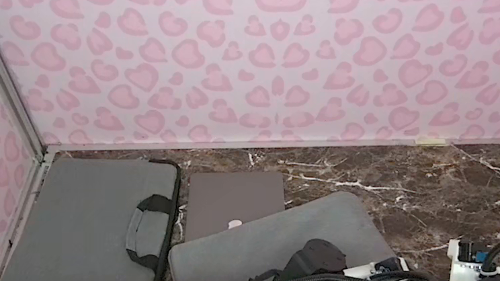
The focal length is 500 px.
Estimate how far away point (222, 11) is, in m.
1.013
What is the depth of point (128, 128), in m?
1.238
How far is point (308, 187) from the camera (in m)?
1.154
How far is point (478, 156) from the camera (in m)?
1.212
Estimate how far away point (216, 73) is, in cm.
112.4
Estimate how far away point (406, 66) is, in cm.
111.3
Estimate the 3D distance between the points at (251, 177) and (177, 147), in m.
0.211
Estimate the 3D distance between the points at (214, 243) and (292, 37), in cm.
45.9
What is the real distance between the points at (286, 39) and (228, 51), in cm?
12.7
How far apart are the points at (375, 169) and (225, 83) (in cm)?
40.4
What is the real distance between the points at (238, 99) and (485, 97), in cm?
57.9
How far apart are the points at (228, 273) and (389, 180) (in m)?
0.459
